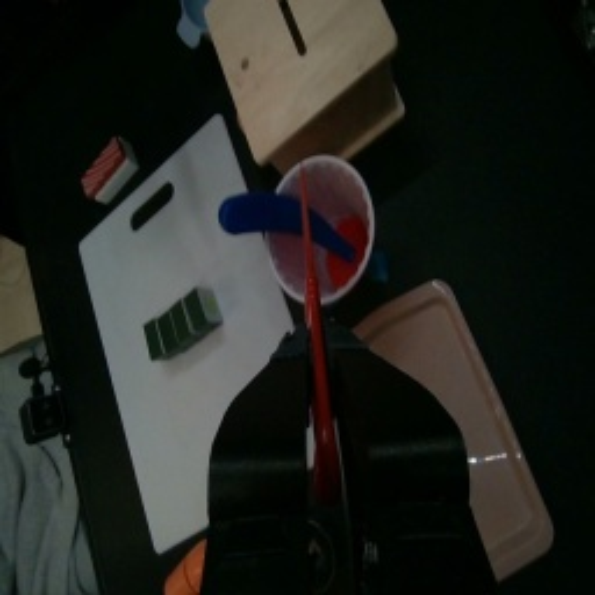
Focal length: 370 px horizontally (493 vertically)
pixel (519, 261) depth (from camera) (inches):
14
depth to pixel (119, 66) (inches):
21
camera range to pixel (33, 424) (inches):
20
pixel (519, 261) to pixel (33, 424) dist (inches):
25
